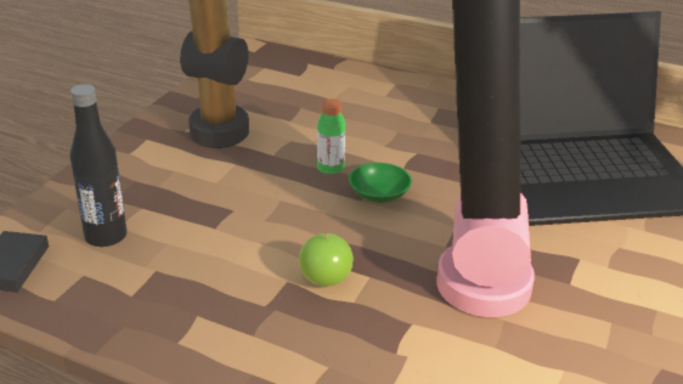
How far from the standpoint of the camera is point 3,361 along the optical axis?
2059 millimetres

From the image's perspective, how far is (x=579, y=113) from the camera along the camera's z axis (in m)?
1.422

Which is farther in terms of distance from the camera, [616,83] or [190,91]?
[190,91]

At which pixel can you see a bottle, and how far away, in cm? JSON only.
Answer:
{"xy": [331, 137], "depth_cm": 131.0}

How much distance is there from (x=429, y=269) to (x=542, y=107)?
40.8cm

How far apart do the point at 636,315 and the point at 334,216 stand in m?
0.428

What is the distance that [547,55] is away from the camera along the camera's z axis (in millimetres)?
1388

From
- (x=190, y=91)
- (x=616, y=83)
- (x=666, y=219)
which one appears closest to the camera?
(x=666, y=219)

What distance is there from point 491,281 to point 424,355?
0.408 feet

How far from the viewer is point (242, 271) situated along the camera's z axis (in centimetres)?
114.6

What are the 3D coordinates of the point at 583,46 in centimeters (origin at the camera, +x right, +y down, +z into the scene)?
(39.2, -23.6, 139.3)

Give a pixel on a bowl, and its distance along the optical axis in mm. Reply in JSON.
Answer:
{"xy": [379, 181], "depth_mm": 1324}

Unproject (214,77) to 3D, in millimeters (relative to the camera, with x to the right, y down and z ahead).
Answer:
(-201, -182, 1339)

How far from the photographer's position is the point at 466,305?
1.079 meters

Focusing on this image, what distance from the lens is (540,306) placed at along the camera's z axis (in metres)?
1.103

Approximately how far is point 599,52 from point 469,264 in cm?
53.9

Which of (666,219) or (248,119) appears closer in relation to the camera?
(666,219)

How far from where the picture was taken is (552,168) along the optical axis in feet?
4.436

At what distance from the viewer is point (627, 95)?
142.6cm

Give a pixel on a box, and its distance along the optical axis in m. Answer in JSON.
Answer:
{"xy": [9, 261], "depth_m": 1.118}
